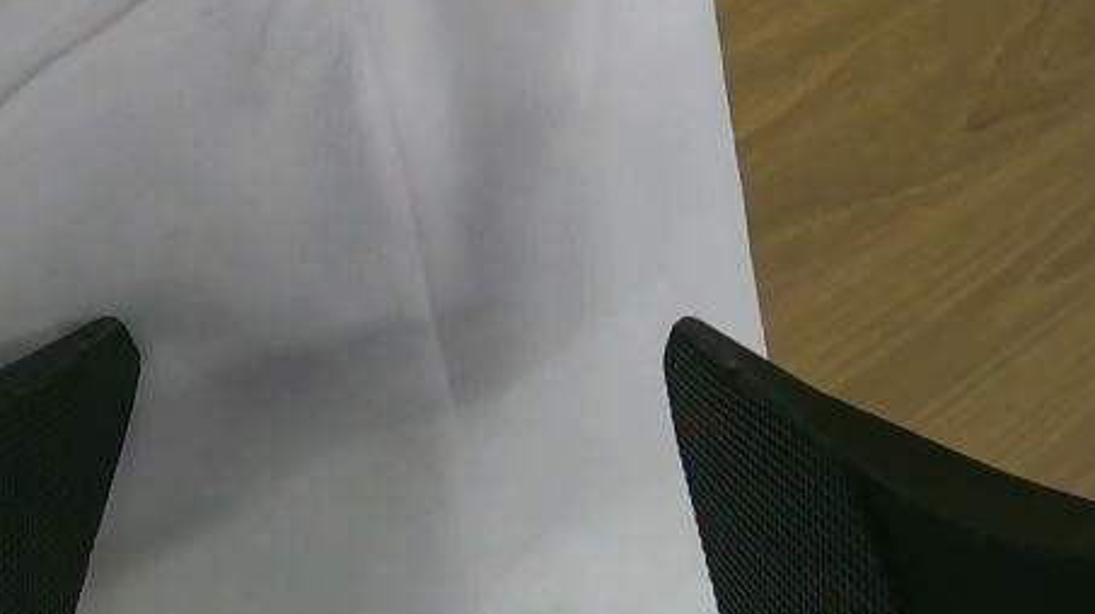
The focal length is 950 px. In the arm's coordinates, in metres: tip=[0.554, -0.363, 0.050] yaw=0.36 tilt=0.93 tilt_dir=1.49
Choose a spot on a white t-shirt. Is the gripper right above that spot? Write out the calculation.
White t-shirt: pixel (257, 13)
Spot straight below the gripper: (332, 315)
Offset right in the picture ≈ -0.015 m
Offset up in the picture ≈ 0.052 m
Picture right, in the arm's axes = (cos(yaw), sin(yaw)) = (cos(0.36), sin(0.36)) = (0.936, 0.352)
Picture up, in the arm's axes = (-sin(yaw), cos(yaw)) = (-0.352, 0.936)
Move = offset right × picture right + offset up × picture up = -0.015 × (0.936, 0.352) + 0.052 × (-0.352, 0.936) = (-0.032, 0.043) m
New position = tip + move = (0.554, -0.363) + (-0.032, 0.043) = (0.522, -0.320) m
Length of the move = √((-0.032)² + 0.043²) = 0.054 m
Lined up (within 0.02 m)? 0.054 ≥ 0.02, so no
